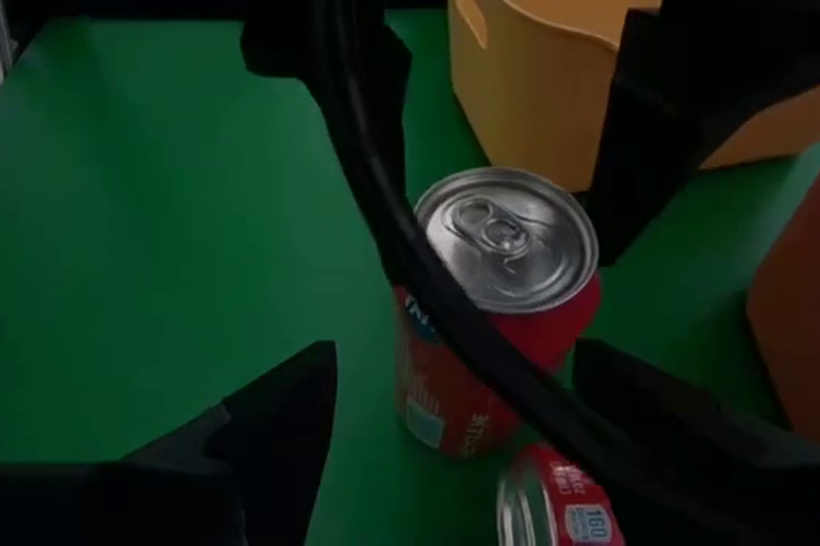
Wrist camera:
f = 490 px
According to the camera on the gripper, do we move up or down to point at the yellow bin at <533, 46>?
up
Quick one: lateral offset from the jaws to the can at <506, 225>, in centimeters?
2.2 to the right
Need the left-right offset of the yellow bin wrt the fingertips. (Unit: centimeters)
5.3 to the right
How far up or down in the gripper frame must the TCP shift to be aligned with the can at <506, 225>, in centimeters?
1.8 up
Would moving the gripper 39cm in its pointing direction leave it still before the yellow bin? (yes/no)
No
